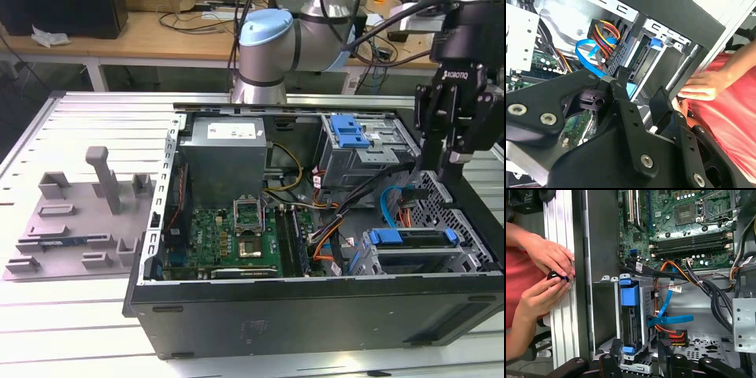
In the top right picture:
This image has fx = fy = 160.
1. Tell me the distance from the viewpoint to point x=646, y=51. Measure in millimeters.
217 mm
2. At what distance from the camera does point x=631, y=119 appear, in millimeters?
81 mm
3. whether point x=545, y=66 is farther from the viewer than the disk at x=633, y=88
yes
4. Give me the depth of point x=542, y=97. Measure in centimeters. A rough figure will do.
7 cm
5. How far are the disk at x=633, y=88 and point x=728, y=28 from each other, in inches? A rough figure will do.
16 in
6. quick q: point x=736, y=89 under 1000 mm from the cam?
yes
